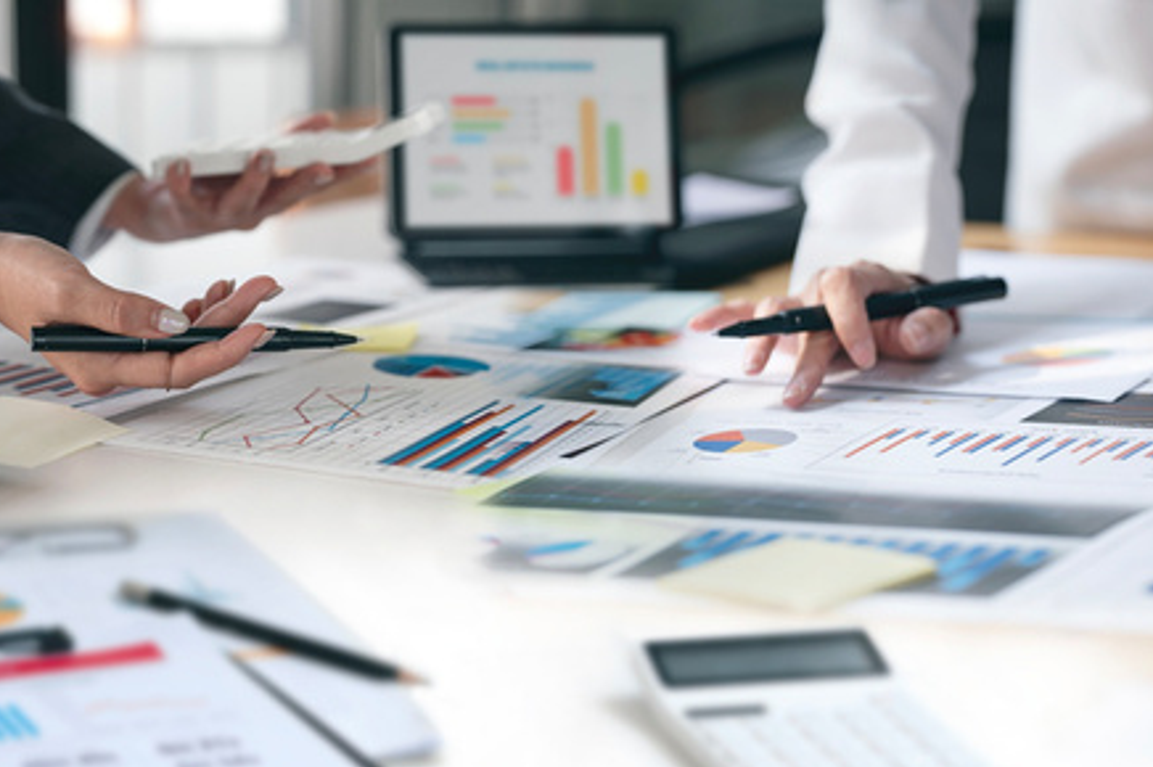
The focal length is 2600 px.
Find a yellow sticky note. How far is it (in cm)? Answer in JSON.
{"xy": [799, 575], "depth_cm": 101.3}
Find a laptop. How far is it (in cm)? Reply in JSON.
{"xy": [535, 154], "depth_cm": 171.0}
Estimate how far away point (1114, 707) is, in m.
0.921
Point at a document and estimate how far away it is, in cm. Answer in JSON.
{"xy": [416, 416], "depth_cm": 125.0}
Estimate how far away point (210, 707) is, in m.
0.897
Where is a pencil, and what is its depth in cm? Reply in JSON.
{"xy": [268, 633], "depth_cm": 94.8}
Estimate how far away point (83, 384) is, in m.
1.260
